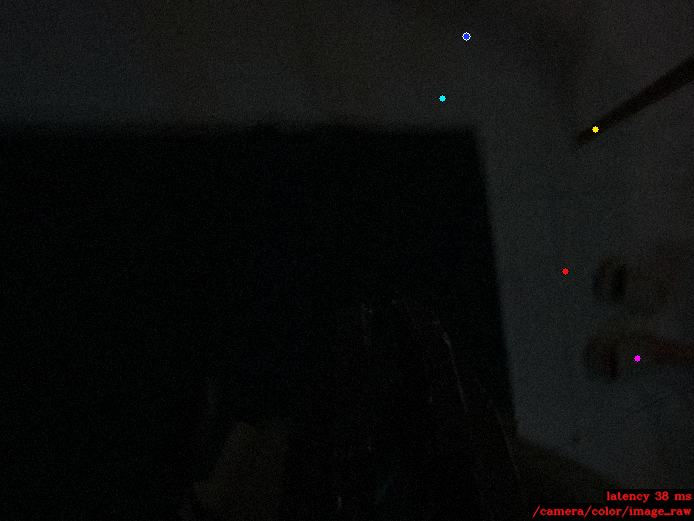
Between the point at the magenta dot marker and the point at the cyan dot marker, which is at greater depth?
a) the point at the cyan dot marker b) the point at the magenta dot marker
b)
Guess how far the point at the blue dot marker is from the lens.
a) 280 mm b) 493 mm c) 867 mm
c)
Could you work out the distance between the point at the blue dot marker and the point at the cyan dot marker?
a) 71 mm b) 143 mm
b)
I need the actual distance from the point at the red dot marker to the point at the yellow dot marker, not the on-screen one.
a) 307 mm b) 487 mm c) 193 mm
a)
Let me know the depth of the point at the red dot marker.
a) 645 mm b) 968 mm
b)
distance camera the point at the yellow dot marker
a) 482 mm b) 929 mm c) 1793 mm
b)
